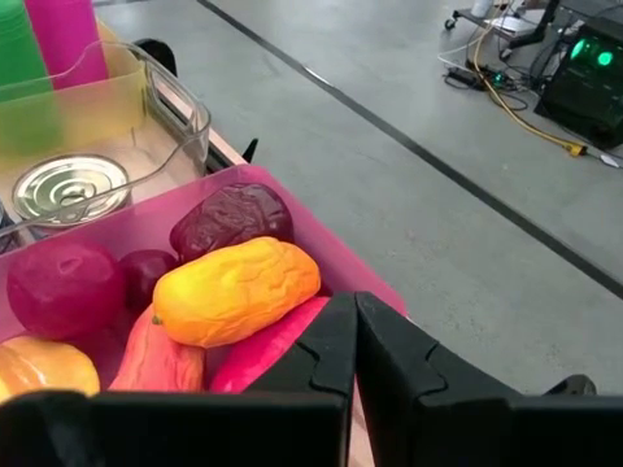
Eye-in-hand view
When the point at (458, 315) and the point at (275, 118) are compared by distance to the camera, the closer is the point at (458, 315).
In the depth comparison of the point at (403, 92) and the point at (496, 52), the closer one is the point at (403, 92).
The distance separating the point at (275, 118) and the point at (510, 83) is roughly 1.61 metres.
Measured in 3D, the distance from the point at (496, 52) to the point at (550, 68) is 0.47 metres.
